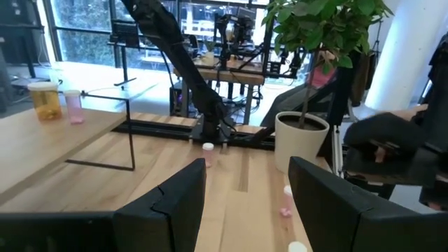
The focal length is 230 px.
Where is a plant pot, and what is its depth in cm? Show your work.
Location: (299, 142)
Edges: (275, 142), (321, 143)
Size in pixels = √((321 - 275)² + (143 - 142)²) = 46 px
Real size ≈ 11.2 cm
Depth = focal length · real size / size in pixels = 230 · 11.2 / 46 = 56.0 cm
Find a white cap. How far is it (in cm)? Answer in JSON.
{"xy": [45, 86], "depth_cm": 41.5}
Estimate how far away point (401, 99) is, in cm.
366.1
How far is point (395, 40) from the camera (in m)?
3.412
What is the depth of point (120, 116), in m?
0.481
